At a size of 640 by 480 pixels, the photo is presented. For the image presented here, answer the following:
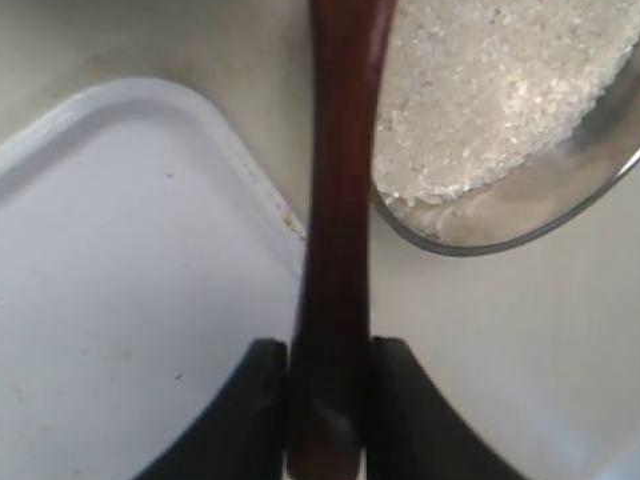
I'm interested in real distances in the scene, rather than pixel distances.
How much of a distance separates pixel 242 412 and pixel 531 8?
0.559 feet

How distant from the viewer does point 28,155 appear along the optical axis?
0.18 metres

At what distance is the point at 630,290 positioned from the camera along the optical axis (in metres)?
0.44

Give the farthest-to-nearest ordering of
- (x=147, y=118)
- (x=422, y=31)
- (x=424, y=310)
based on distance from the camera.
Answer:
(x=424, y=310), (x=147, y=118), (x=422, y=31)

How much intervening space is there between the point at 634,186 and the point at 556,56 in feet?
0.60

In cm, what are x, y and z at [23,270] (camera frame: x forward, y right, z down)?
(20.5, -9.0, 0.9)

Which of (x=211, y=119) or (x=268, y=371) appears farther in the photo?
(x=211, y=119)

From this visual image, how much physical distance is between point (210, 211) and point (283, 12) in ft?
0.23

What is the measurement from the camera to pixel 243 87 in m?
0.21

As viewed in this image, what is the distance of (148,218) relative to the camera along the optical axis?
21.7cm

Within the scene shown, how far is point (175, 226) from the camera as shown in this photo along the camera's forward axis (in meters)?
0.22

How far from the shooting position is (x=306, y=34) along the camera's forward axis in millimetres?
207

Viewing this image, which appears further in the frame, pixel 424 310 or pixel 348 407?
pixel 424 310

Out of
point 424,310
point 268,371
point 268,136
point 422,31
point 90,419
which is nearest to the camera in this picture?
point 268,371

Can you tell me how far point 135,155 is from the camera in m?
0.20

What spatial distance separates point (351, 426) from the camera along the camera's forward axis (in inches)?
4.34

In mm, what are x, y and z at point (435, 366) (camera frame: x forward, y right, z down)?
(371, 65, 70)

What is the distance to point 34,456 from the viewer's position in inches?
9.89

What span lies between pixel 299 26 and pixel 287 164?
0.166 feet

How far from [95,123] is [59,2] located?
34mm

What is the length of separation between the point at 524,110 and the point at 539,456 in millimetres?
398

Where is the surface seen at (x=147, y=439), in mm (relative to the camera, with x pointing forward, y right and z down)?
(278, -71, 82)

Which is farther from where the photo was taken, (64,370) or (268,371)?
(64,370)
